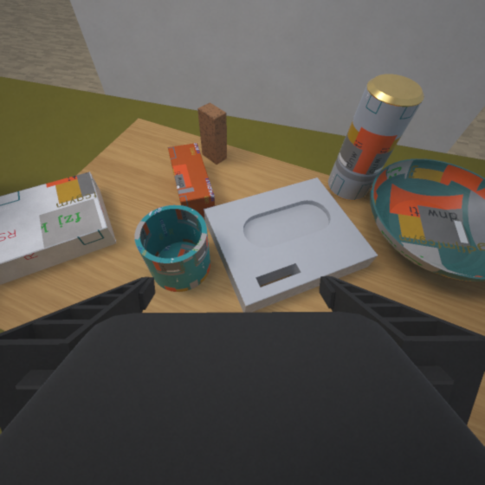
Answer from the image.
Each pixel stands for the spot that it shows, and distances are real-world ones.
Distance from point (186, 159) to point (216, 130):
5 centimetres
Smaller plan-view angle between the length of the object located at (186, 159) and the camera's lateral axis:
73 deg
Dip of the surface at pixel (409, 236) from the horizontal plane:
0 deg
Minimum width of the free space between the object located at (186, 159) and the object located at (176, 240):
3 centimetres
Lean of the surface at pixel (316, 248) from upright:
90 deg
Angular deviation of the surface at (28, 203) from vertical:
90 deg
